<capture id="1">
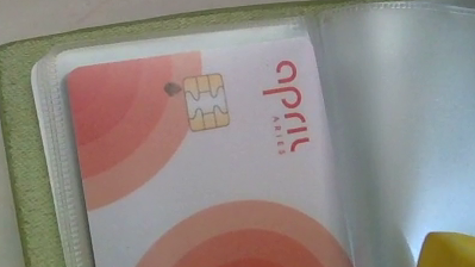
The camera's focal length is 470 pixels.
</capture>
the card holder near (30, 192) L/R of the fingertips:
left
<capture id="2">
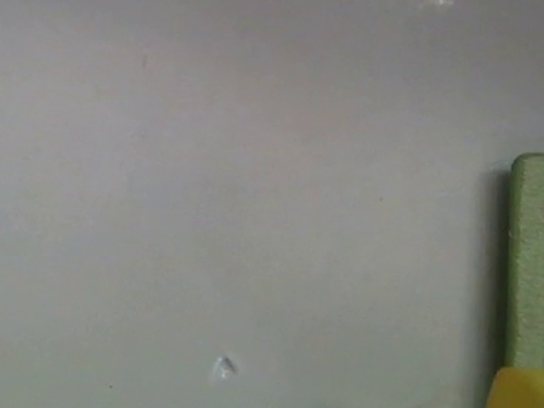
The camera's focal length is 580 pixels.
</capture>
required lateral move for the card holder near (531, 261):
right
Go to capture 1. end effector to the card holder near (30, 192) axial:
0.6 cm
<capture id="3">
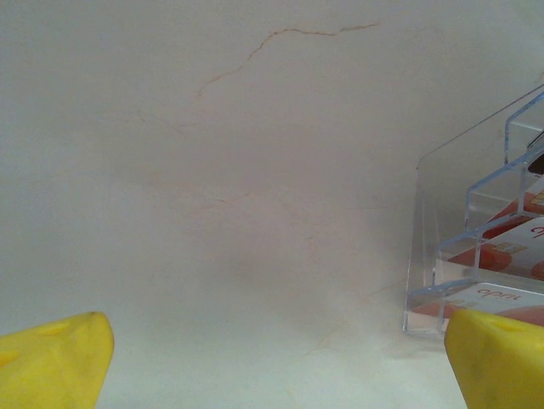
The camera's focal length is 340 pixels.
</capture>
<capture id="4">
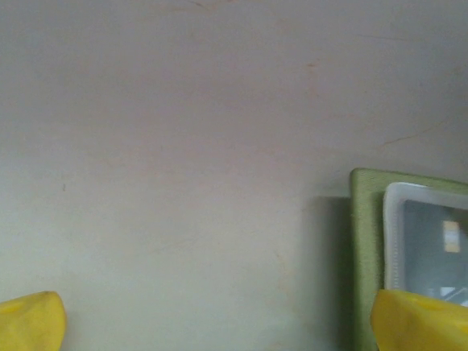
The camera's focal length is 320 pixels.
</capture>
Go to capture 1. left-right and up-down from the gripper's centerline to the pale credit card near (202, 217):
0.1 cm to the right, then 0.7 cm up
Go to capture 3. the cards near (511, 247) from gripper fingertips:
11.6 cm
